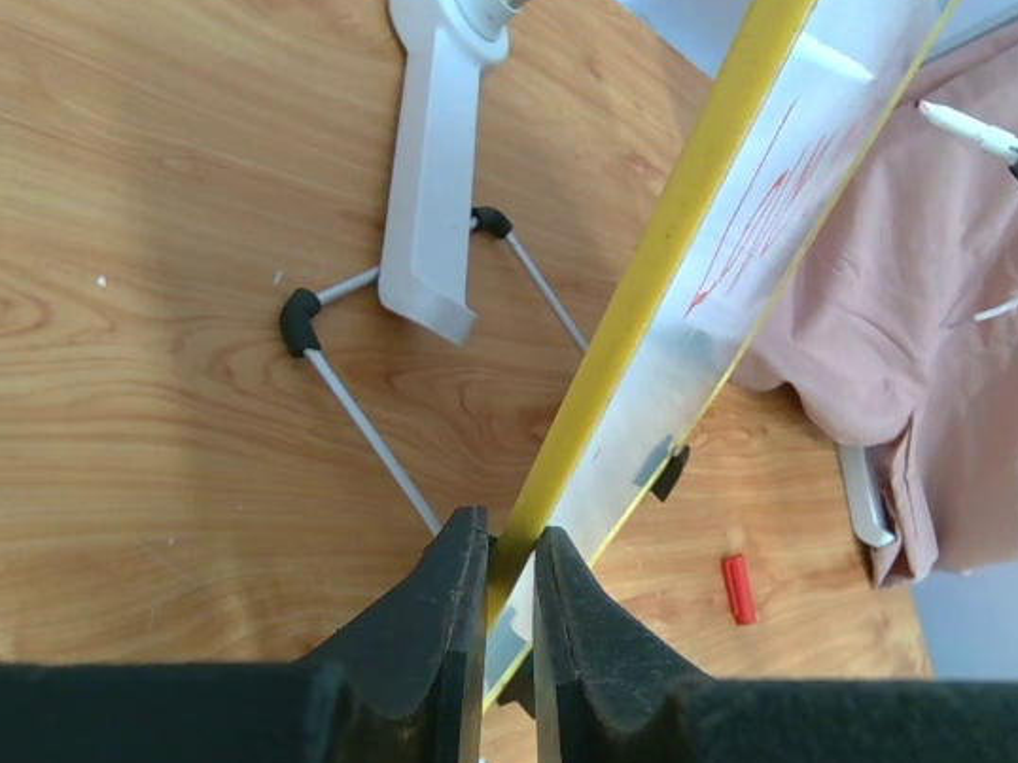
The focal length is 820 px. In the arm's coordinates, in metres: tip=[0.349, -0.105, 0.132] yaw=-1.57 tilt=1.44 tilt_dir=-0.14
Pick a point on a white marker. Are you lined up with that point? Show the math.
White marker: at (975, 137)
Spot straight below the gripper: (179, 646)
Offset right in the picture ≈ 0.191 m
Offset up in the picture ≈ 0.214 m
Picture right, in the arm's axes = (cos(yaw), sin(yaw)) = (cos(-1.57), sin(-1.57)) = (0.001, -1.000)
Picture up, in the arm's axes = (-sin(yaw), cos(yaw)) = (1.000, 0.001)
Move = offset right × picture right + offset up × picture up = 0.191 × (0.001, -1.000) + 0.214 × (1.000, 0.001) = (0.214, -0.191) m
Target = tip + move = (0.349, -0.105) + (0.214, -0.191) = (0.563, -0.296) m
Distance to move = √(0.214² + (-0.191)²) = 0.287 m
Lined up (within 0.02 m)? 0.287 ≥ 0.02, so no
